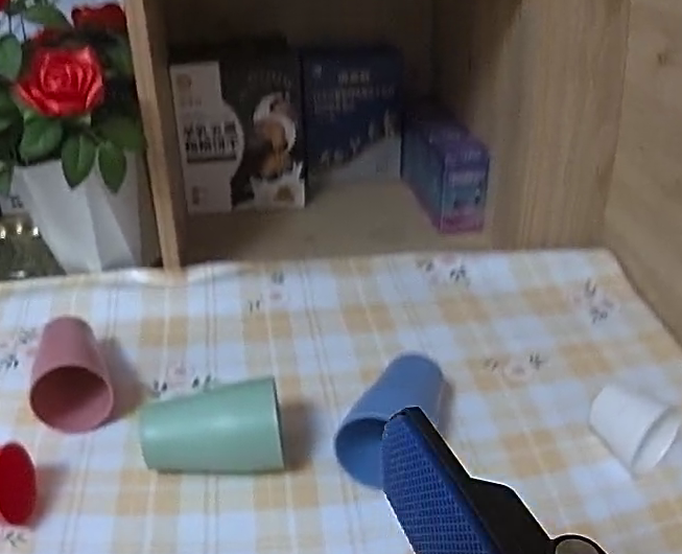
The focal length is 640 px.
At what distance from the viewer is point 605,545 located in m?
0.432

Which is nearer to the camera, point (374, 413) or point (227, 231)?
point (374, 413)

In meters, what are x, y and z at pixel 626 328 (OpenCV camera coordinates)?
(0.316, 0.055, 0.654)

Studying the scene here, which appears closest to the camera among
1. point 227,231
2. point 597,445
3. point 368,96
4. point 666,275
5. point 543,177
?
point 597,445

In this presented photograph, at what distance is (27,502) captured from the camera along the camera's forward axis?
1.403ft

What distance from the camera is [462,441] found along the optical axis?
52.3cm

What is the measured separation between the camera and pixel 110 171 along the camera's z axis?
0.567 m

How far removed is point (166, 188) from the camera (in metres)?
0.646

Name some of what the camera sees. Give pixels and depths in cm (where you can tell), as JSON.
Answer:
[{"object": "green cup", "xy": [213, 424], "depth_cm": 45.2}, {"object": "white cup", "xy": [636, 424], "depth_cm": 47.3}, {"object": "blue cup", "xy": [391, 401]}]

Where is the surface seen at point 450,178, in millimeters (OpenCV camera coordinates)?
(145, -123, 820)

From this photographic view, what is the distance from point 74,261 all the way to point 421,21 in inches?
24.67

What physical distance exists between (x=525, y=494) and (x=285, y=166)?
565 mm

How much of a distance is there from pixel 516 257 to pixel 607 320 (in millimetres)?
141

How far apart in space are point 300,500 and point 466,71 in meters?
0.621

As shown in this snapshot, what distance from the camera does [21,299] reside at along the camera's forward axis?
668 mm

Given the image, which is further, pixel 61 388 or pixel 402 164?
pixel 402 164

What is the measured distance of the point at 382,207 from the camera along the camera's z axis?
0.925 m

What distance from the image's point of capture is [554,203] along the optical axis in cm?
75.1
